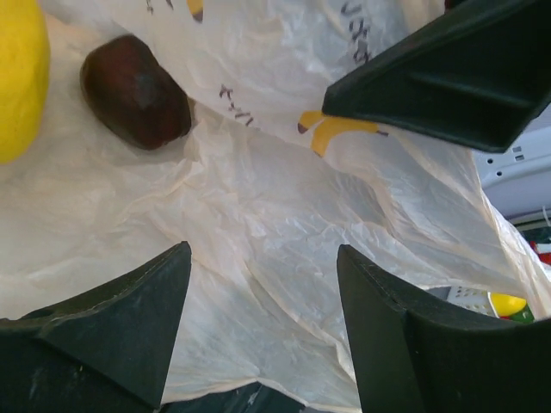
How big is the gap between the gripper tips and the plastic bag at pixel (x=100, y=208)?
It's 17.2 centimeters.
